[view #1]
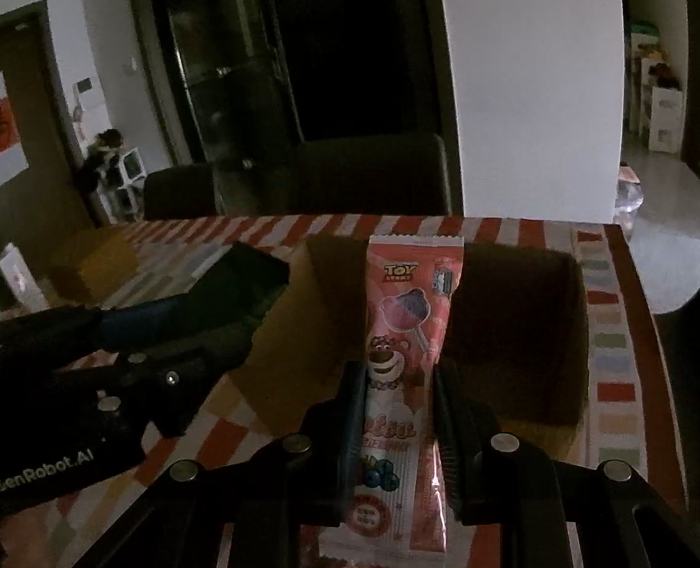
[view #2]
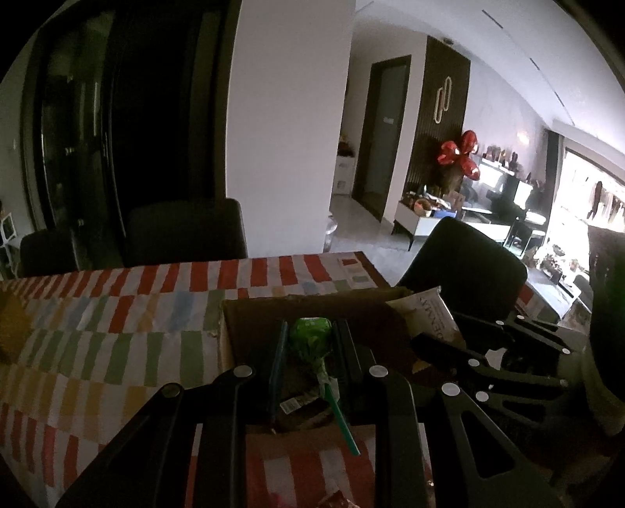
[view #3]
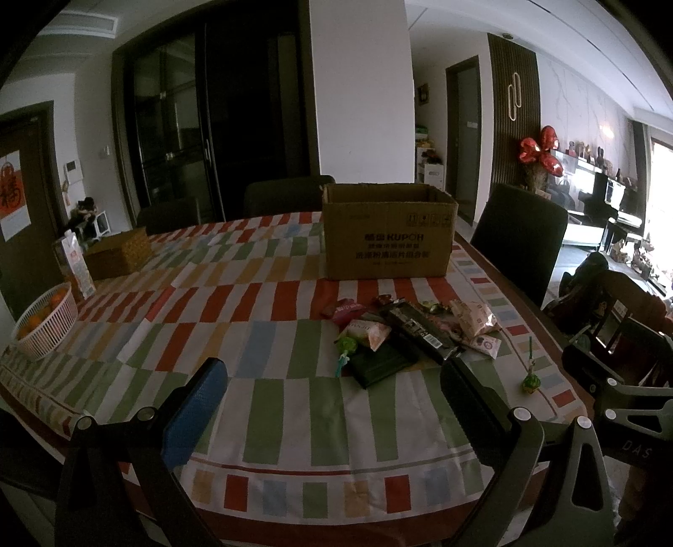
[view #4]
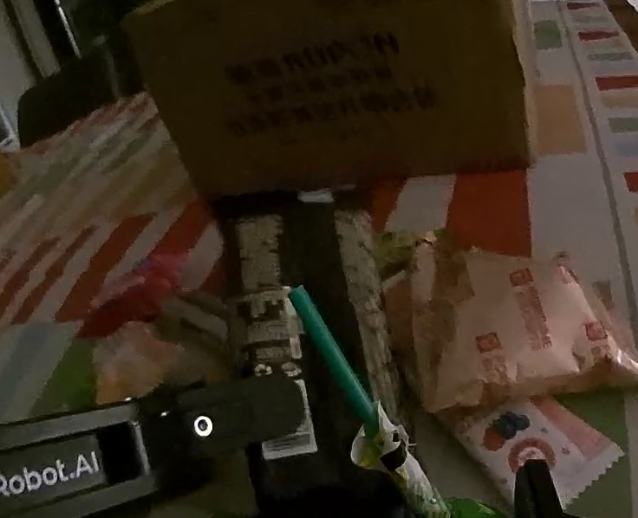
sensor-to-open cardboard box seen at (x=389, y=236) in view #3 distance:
42.9 cm
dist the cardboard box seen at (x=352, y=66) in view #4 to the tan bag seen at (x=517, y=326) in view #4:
18.2 cm
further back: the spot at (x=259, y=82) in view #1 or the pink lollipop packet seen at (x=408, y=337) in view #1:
the spot at (x=259, y=82) in view #1
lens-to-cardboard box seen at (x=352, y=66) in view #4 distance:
28.0 cm
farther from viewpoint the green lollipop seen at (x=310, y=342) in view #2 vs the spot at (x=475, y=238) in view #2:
the spot at (x=475, y=238) in view #2
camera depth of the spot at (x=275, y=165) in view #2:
120.1 cm
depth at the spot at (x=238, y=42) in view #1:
145.9 cm
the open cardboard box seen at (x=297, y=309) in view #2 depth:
26.8 cm
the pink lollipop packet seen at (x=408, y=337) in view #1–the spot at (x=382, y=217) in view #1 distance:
56.2 cm
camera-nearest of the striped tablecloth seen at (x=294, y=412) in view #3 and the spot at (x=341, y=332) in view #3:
the striped tablecloth seen at (x=294, y=412) in view #3
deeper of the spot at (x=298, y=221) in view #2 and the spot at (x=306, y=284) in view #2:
the spot at (x=298, y=221) in view #2
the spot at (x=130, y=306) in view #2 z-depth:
39.7 cm
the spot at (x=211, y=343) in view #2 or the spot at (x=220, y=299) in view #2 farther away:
the spot at (x=220, y=299) in view #2
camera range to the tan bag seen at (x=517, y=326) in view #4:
15.6 cm
